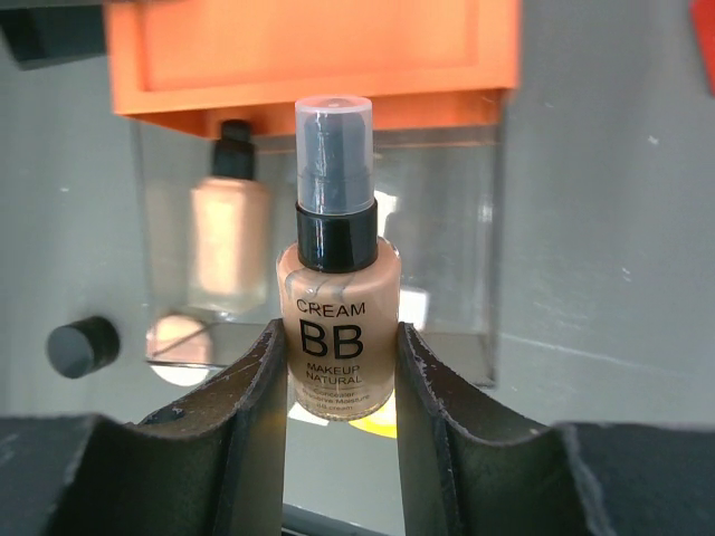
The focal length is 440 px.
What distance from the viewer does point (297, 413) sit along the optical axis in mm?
352

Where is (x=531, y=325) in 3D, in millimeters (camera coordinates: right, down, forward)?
(121, 38, 304)

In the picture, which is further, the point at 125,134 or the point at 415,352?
the point at 125,134

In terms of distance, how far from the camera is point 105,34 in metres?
0.23

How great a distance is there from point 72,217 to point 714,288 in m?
0.49

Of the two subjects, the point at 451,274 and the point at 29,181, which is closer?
the point at 451,274

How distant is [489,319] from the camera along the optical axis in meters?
0.31

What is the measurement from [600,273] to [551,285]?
0.03 m

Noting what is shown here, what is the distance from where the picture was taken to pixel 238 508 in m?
0.07

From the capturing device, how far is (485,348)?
0.31m

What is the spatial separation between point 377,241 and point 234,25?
115 millimetres

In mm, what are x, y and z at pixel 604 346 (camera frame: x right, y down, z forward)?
(169, 51, 296)

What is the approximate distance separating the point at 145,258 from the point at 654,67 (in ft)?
1.28

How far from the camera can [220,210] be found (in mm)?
221

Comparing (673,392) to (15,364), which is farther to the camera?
(15,364)

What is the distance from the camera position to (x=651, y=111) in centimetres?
27.2

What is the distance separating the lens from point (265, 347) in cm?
11.5

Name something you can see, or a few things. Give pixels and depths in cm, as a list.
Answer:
- orange box (313, 50): 16.7 cm
- tan BB cream bottle (335, 279): 11.7 cm
